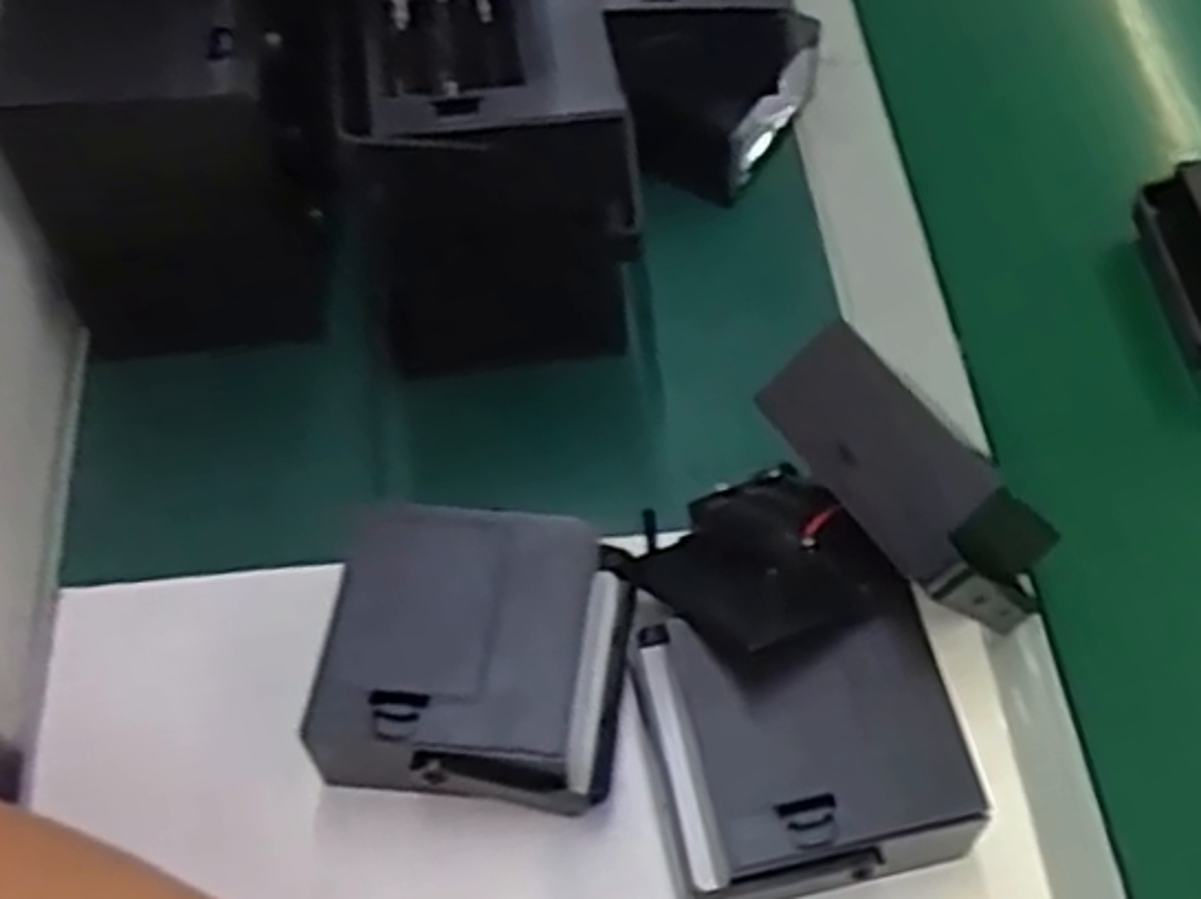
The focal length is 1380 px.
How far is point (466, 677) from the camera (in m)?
0.421
